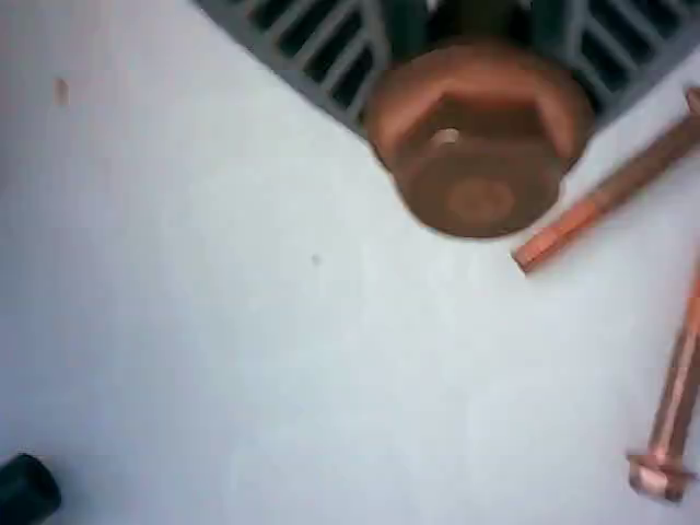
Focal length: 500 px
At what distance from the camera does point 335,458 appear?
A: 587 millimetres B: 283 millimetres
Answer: B
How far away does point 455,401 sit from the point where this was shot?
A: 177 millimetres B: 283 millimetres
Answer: B
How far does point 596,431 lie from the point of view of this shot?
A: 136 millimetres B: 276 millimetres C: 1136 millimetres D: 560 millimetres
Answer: B
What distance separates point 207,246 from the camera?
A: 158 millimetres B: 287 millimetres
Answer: B
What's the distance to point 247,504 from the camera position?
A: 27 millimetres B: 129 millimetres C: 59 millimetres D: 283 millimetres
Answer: D
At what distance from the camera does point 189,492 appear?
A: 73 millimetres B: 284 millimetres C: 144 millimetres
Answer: B
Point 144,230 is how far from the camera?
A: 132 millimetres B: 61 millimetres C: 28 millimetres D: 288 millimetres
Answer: D
